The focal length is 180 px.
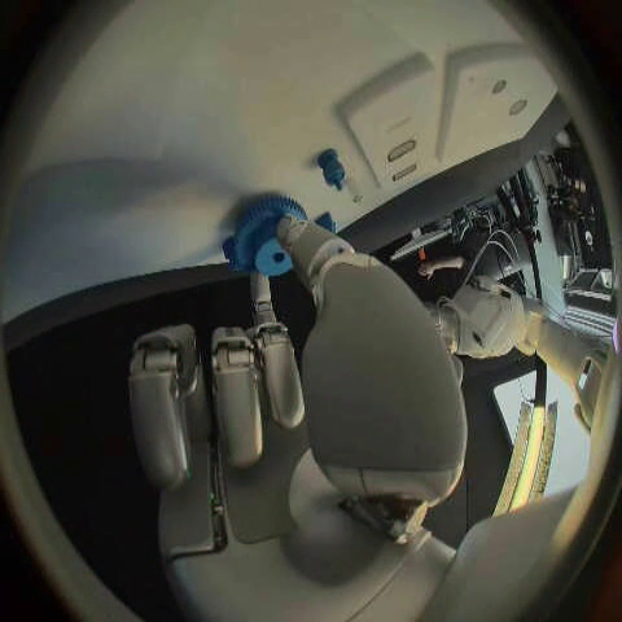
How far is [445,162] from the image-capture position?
0.128m

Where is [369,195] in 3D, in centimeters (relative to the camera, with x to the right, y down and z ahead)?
(7.1, -10.5, 17.3)

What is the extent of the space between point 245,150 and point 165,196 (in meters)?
0.048

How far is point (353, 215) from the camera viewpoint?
21.8 cm

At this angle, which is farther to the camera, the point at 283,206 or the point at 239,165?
the point at 283,206

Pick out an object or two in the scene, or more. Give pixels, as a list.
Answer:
- gear [264,233]

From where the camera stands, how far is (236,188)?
3.72 inches

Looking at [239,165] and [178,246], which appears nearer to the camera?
[239,165]

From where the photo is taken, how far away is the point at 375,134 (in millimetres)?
78

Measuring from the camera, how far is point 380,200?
19.5 cm

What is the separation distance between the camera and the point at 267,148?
0.076 meters

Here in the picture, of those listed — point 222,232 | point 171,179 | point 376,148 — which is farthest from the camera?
point 222,232

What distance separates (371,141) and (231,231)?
0.120 metres

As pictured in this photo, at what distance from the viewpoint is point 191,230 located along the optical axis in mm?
107

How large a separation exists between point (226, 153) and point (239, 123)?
1.6cm

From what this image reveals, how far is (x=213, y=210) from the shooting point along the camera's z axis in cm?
10.1

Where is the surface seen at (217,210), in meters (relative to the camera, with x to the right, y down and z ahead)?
(-0.061, -0.056, 0.103)

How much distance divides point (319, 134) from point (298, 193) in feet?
0.172
